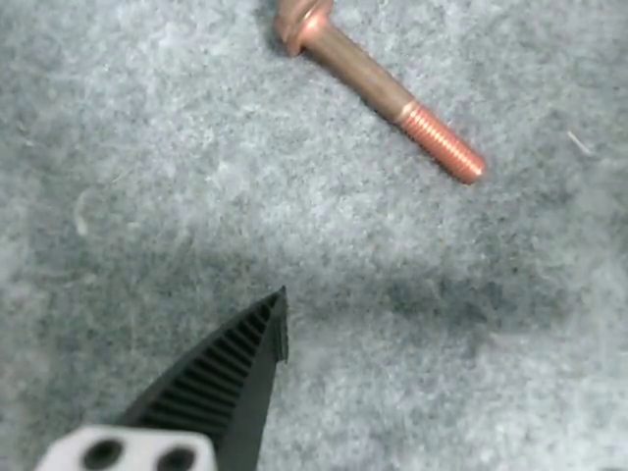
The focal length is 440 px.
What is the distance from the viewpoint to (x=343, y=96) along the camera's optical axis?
13.8 cm

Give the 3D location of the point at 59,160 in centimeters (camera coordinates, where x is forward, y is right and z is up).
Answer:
(13.6, -7.8, 2.3)

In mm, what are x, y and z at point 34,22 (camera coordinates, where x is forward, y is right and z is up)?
(138, -87, 67)

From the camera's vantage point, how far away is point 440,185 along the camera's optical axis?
137 mm

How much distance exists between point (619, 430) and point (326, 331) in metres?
0.09

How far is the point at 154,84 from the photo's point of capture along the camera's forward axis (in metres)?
0.14

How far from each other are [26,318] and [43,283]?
0.01m

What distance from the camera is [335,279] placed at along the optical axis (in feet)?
0.45

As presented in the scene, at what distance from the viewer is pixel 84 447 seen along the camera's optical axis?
71 millimetres

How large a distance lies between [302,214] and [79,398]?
88mm

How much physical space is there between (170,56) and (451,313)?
117mm

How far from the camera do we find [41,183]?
0.14 meters

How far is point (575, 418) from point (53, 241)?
16.6cm

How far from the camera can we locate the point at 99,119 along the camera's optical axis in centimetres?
13.7

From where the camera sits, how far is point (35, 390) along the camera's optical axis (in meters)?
0.13

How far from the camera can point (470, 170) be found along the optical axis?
0.13 m

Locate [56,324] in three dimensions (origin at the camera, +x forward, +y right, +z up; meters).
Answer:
(0.135, -0.078, -0.027)

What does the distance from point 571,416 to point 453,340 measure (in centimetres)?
4.1
